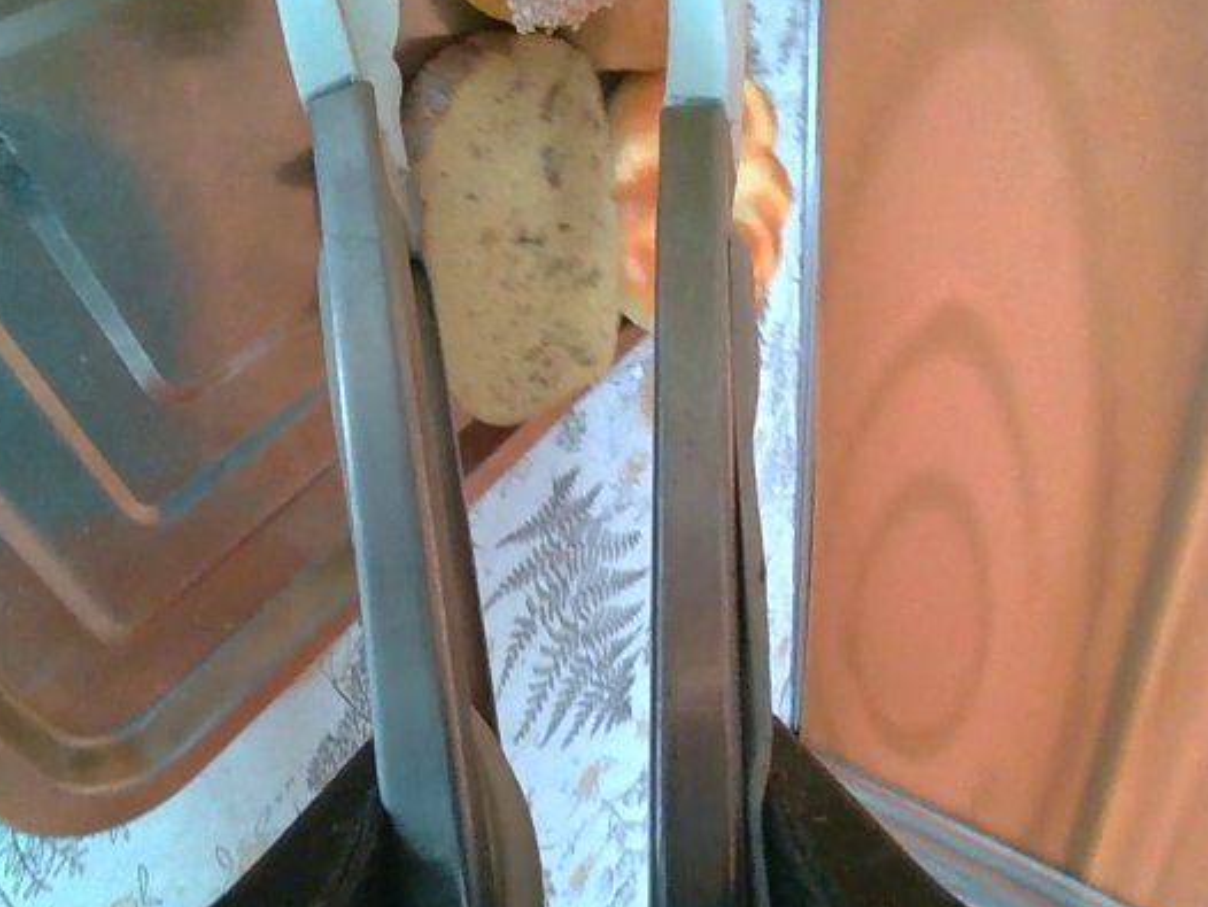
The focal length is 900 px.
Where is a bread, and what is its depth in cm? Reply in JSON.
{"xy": [501, 111], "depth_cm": 24.3}
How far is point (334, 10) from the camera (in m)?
0.084
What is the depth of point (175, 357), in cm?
21.9
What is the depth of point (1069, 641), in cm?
50.7
